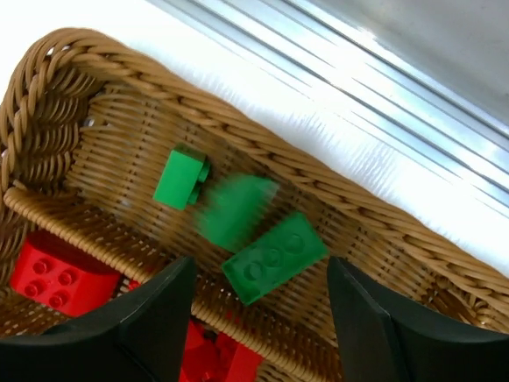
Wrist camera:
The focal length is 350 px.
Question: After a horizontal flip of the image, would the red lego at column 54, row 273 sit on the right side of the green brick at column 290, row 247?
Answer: yes

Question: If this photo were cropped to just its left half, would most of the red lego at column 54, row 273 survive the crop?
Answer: yes

